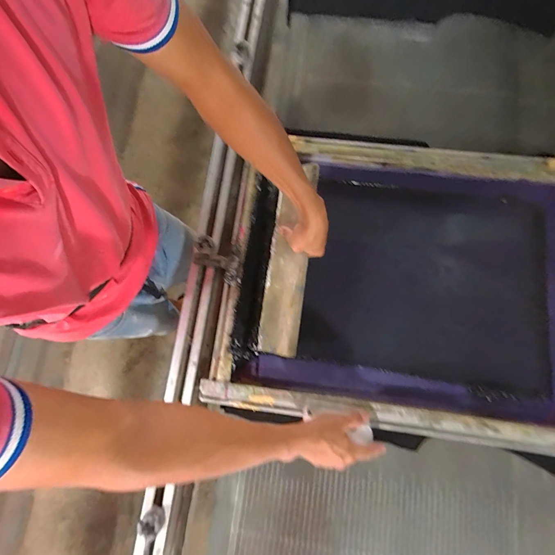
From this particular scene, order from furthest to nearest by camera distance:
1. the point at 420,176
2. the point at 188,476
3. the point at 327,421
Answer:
the point at 420,176 → the point at 327,421 → the point at 188,476

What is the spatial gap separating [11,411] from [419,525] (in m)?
0.632

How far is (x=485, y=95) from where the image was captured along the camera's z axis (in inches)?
27.41

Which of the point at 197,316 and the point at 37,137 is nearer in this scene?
the point at 37,137

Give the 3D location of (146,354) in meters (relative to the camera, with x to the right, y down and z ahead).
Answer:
(-0.565, 0.332, 1.281)

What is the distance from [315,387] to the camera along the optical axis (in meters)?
0.560

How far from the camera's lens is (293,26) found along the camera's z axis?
70.0cm

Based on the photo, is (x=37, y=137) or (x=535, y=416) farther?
(x=535, y=416)

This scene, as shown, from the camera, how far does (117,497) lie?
1203 mm

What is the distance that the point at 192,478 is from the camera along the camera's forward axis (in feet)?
1.043

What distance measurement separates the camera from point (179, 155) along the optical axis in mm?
1425

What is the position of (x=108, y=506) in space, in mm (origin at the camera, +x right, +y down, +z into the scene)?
(-675, 911, 1185)

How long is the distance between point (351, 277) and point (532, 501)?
498 millimetres

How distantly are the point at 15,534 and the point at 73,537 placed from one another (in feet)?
0.751

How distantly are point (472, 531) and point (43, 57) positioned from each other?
2.698ft

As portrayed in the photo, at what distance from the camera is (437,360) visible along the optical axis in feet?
1.880

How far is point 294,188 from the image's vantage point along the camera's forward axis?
0.460 metres

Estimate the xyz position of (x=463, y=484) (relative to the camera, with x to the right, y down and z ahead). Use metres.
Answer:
(0.327, 0.363, 0.521)

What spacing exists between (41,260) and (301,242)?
14.21 inches

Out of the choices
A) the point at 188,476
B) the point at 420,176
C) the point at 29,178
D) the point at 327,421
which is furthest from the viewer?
the point at 420,176

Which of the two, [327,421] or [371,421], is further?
[371,421]

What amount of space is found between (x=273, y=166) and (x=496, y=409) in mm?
577

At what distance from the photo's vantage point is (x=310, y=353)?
1.925ft
